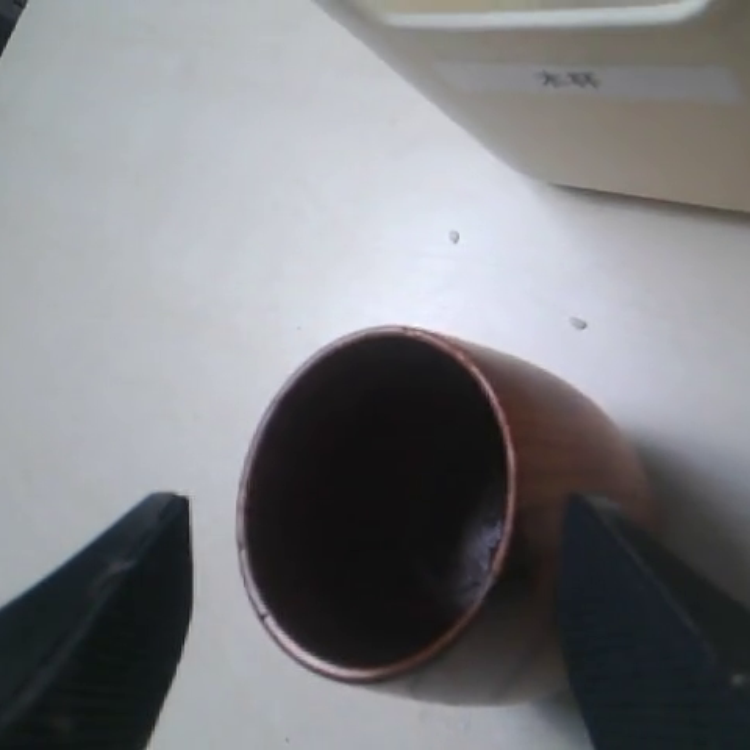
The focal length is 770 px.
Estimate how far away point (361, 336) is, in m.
0.159
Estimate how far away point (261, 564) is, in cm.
15.9
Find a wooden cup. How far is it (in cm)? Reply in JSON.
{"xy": [417, 460], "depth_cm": 19.9}
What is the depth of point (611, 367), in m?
0.206
